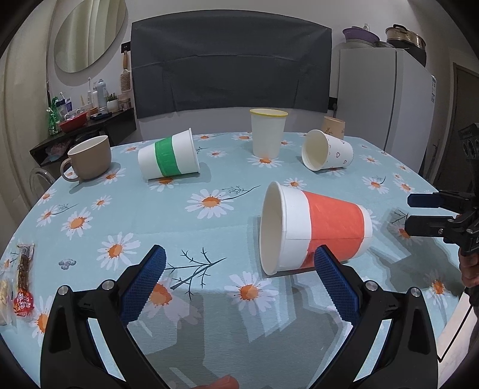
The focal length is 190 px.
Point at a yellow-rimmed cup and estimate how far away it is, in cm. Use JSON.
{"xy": [268, 133], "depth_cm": 31.8}
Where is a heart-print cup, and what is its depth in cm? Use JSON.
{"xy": [326, 153], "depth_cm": 27.6}
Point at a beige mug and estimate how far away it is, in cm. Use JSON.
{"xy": [89, 157], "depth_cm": 25.6}
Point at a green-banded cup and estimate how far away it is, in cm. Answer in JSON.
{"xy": [169, 159], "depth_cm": 25.0}
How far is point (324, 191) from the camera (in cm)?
26.0
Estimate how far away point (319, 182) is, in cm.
28.1
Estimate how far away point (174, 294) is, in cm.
12.8
